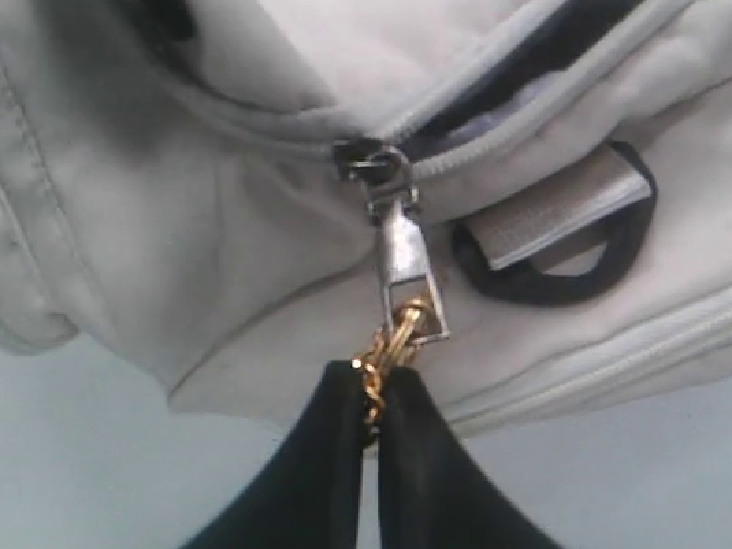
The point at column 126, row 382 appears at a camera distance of 30 centimeters.
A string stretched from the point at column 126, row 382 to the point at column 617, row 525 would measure 25 centimeters.
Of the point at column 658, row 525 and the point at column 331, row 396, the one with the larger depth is the point at column 658, row 525.
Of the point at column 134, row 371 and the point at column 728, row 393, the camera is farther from the point at column 728, row 393.
